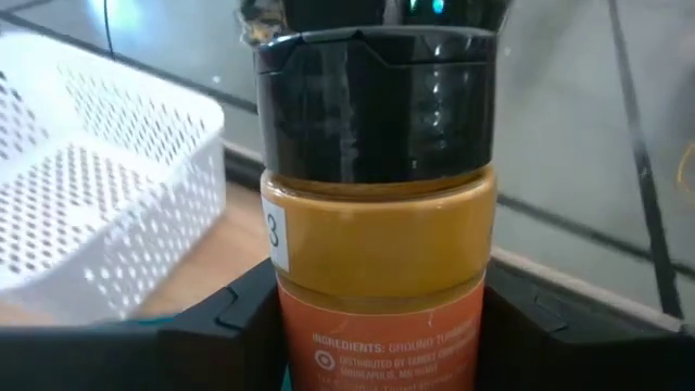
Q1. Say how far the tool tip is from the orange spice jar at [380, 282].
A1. ~47 millimeters

